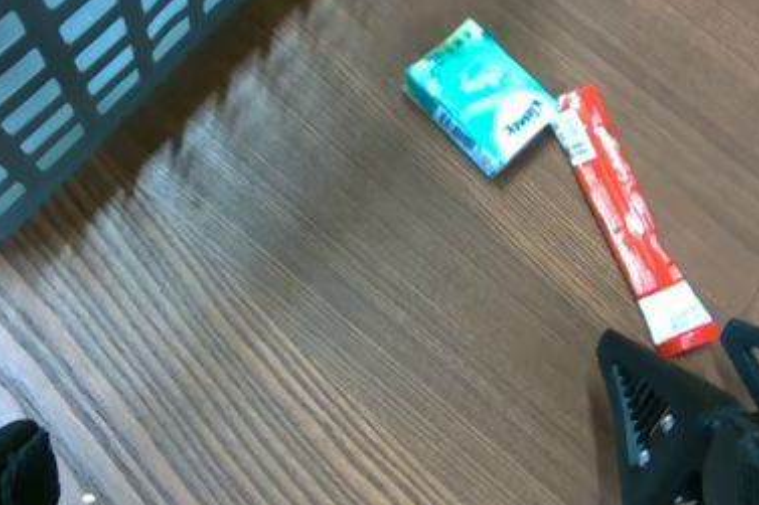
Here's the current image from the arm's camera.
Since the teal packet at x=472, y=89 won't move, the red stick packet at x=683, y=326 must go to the left in the image to meet it.
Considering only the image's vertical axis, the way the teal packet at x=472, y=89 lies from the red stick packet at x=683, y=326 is up.
